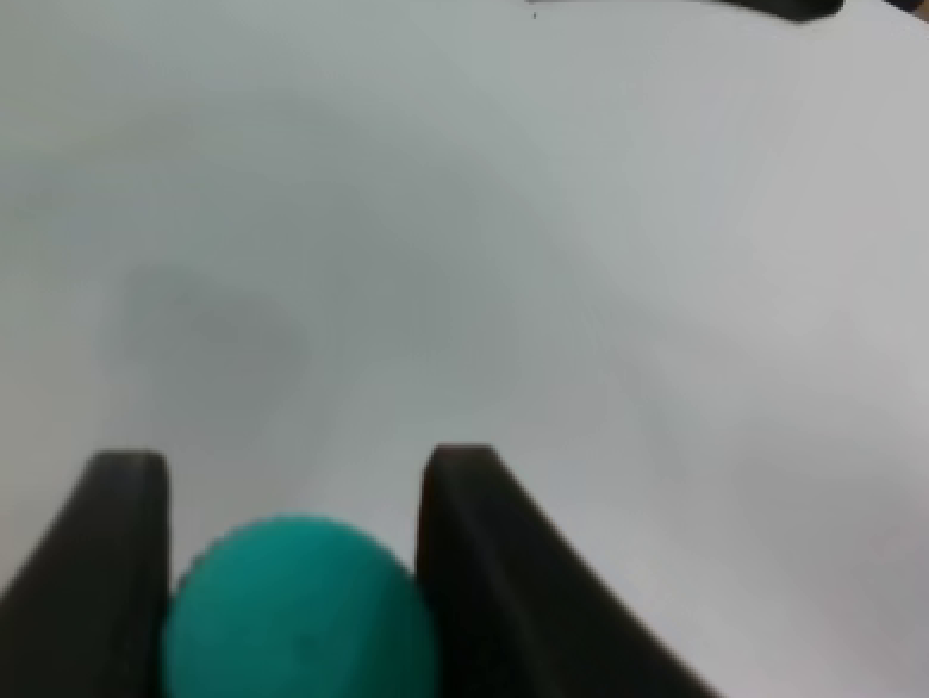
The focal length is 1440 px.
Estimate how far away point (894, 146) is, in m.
0.56
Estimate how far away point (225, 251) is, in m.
0.48
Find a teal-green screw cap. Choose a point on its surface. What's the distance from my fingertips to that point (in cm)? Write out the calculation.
Where the fingertips would meet: pixel (296, 553), depth ≈ 12.4 cm
Teal-green screw cap: pixel (298, 632), depth ≈ 10.4 cm
Forward = object depth − fingertip depth = 10.4 − 12.4 = -2.0 cm
Right of the fingertips ≈ 0.0 cm
Down from the fingertips ≈ 0.1 cm
Distance = √(forward² + right² + down²) = √((-2.0)² + 0.0² + 0.1²) = 2.0 cm
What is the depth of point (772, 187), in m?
0.54
